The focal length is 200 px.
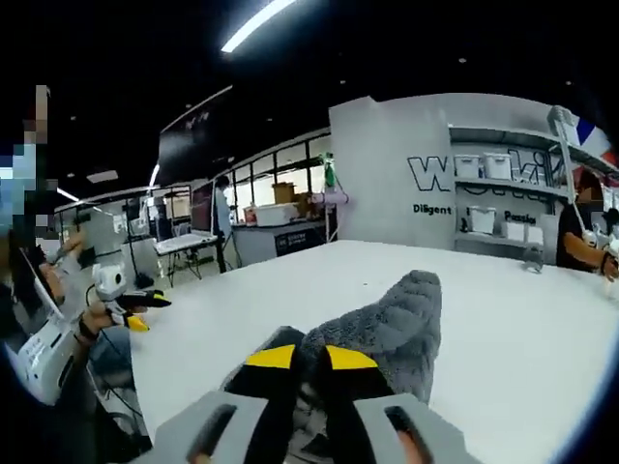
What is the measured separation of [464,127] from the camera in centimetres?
129.2

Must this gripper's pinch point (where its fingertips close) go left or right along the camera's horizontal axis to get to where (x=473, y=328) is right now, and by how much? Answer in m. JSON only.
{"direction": "right", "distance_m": 0.315}

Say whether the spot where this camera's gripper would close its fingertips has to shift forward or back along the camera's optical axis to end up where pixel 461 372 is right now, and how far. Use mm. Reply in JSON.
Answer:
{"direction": "forward", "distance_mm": 72}

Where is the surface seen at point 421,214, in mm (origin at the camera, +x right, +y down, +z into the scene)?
(1415, -451, 2333)

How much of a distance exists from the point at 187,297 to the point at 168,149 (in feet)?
2.68

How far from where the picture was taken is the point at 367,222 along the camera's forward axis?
281.6 centimetres

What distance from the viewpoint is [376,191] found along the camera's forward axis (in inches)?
103.62

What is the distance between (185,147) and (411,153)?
2525 millimetres

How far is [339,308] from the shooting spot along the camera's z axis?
17.88 inches

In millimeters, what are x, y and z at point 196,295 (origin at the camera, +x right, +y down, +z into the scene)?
(-350, 142, 545)

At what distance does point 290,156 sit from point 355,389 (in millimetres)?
4621

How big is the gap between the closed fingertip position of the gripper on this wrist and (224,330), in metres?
0.34

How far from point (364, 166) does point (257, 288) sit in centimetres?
255.7

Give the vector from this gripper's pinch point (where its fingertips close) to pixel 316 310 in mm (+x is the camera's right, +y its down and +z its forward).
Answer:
(1, 86, 325)

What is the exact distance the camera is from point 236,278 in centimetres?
68.6

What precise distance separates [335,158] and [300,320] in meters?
2.87

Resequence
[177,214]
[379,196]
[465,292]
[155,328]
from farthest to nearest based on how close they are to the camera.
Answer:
[177,214] → [379,196] → [465,292] → [155,328]

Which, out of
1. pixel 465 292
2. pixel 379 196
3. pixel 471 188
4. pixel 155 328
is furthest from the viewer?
pixel 379 196

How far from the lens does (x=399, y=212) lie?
251.0cm

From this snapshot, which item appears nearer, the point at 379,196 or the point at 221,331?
the point at 221,331

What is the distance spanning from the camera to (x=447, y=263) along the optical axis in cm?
69.3

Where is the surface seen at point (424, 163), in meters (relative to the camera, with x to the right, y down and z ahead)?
(1.439, -1.089, 2.153)

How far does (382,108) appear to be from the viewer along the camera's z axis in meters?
2.26

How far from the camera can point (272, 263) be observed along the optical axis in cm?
86.4

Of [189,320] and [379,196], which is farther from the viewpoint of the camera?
[379,196]

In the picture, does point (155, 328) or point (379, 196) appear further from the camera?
point (379, 196)

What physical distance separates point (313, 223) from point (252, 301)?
2.26 meters
